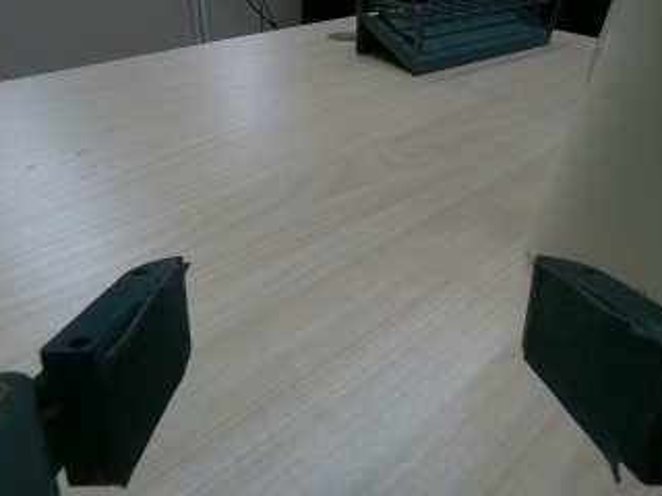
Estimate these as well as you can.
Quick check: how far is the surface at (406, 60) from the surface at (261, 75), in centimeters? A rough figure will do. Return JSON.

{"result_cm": 15}

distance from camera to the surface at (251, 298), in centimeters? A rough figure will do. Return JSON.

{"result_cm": 21}

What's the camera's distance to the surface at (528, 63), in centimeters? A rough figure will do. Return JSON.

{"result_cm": 52}

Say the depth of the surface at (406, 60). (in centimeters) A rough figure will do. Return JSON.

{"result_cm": 47}

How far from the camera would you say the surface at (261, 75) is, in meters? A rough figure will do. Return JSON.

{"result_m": 0.46}

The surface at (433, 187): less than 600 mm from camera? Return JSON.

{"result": true}

